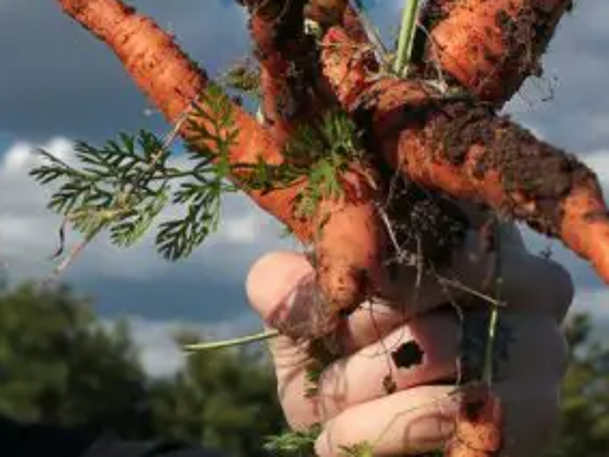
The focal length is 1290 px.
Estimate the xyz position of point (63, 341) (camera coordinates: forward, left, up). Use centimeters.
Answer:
(3284, 618, -293)

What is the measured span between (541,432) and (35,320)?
31086 mm

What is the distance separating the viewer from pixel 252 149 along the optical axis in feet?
5.63

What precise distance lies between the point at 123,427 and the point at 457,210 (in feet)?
111

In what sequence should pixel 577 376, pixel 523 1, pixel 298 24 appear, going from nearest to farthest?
1. pixel 298 24
2. pixel 523 1
3. pixel 577 376

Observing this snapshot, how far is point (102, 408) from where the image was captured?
111 feet

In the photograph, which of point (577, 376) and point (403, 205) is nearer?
point (403, 205)

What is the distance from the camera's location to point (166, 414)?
111 ft

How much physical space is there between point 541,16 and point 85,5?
0.70 meters

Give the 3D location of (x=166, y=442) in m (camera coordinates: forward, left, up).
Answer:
(3.18, 0.34, -0.53)

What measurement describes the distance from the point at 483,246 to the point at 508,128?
19cm

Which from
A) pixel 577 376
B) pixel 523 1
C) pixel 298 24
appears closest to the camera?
pixel 298 24

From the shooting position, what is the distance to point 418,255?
1.68 m

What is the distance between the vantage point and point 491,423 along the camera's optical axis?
5.28ft

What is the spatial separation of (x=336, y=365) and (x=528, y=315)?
0.91 feet

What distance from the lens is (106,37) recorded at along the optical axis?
200cm

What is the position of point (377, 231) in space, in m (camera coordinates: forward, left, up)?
(1.68, -0.09, 0.00)

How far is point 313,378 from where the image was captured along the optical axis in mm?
1811

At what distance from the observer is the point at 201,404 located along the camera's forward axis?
1325 inches

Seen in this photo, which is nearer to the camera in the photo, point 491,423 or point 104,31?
point 491,423

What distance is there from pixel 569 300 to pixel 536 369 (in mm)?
133

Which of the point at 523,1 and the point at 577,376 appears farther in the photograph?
the point at 577,376

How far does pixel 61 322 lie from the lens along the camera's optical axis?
32.4 m
